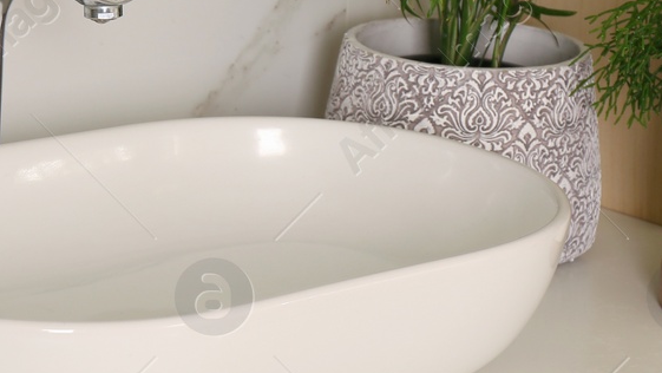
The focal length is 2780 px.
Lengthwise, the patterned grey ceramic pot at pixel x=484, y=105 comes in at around 20 centimetres.
